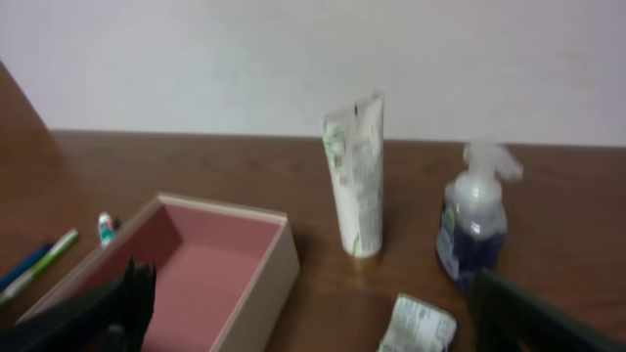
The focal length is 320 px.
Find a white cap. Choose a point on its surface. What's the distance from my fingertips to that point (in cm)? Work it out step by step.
Where the fingertips would meet: at (309, 291), depth ≈ 9.5 cm
White cap: at (487, 157), depth ≈ 27.4 cm
Forward = object depth - fingertip depth = 27.4 - 9.5 = 17.9 cm
Right of the fingertips ≈ 15.4 cm
Down from the fingertips ≈ -4.9 cm
Distance = sqrt(forward^2 + right^2 + down^2) = sqrt(17.9^2 + 15.4^2 + (-4.9)^2) = 24.1 cm
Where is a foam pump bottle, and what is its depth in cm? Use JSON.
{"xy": [472, 228], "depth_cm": 29.5}
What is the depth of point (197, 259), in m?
0.44
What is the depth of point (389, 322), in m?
0.33
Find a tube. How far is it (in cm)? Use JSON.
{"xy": [353, 123], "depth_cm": 28.6}
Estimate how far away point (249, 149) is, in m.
0.65
